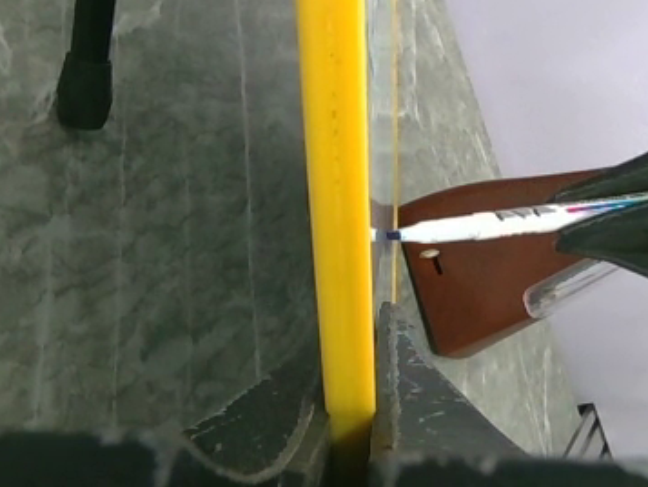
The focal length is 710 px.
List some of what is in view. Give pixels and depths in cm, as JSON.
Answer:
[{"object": "marker", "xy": [520, 220], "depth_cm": 25.7}]

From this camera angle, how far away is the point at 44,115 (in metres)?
0.263

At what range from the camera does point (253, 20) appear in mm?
399

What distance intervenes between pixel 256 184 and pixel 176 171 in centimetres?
5.4

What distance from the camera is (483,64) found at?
75.7cm

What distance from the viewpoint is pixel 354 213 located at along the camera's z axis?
8.3 cm

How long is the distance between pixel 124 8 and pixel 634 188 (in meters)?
0.226

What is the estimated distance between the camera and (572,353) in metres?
0.746

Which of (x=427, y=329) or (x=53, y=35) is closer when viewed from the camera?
(x=53, y=35)

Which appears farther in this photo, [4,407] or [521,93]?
[521,93]

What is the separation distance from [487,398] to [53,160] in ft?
1.203

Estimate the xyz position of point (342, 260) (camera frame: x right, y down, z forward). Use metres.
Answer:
(0.002, 0.002, 0.085)

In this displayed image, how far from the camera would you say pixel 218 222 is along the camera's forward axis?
12.78 inches

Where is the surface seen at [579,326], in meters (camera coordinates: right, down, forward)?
(0.274, 0.089, 0.738)

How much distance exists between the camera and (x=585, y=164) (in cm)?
71.6

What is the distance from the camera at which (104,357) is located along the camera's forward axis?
25.4 centimetres

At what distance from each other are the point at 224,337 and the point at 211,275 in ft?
0.088

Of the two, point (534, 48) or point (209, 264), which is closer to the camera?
point (209, 264)
